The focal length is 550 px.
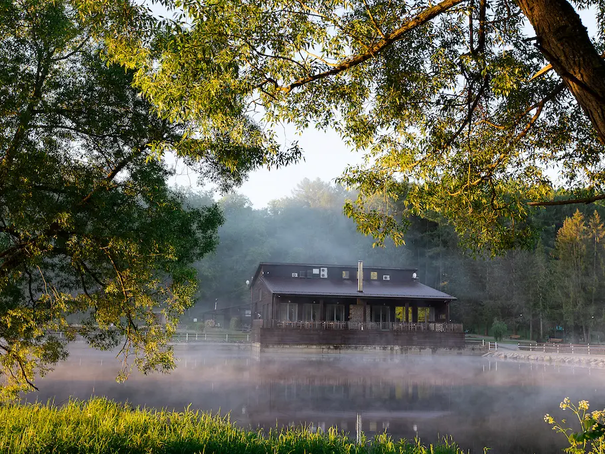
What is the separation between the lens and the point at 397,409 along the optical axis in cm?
1575

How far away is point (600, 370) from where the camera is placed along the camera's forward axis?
92.8ft

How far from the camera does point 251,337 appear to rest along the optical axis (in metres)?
39.2

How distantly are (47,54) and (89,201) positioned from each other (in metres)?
3.02

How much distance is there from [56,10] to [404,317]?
33462 mm

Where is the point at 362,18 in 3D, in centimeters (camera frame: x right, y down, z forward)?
(83, -286, 747)

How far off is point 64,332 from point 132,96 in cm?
510

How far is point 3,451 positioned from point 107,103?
22.2 ft

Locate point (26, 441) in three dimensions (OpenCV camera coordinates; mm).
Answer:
(-3720, 2888, 7306)

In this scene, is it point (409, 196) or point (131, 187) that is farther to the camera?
point (131, 187)

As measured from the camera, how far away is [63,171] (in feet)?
33.9

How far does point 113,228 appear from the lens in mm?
10607

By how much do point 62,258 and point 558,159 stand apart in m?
10.1

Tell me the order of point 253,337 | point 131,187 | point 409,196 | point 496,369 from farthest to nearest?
point 253,337 > point 496,369 > point 131,187 > point 409,196

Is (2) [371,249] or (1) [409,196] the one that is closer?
(1) [409,196]

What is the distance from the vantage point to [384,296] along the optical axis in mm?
36927

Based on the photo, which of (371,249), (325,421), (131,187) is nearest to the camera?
(131,187)

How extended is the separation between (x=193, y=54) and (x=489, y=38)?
4.20 metres

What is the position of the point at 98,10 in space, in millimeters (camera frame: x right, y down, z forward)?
(-2991, -3175, 7969)

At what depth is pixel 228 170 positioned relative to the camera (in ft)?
41.4

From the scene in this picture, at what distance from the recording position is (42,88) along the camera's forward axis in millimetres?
10680

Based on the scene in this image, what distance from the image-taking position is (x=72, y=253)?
9.98m

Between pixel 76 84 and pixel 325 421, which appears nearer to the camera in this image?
pixel 76 84
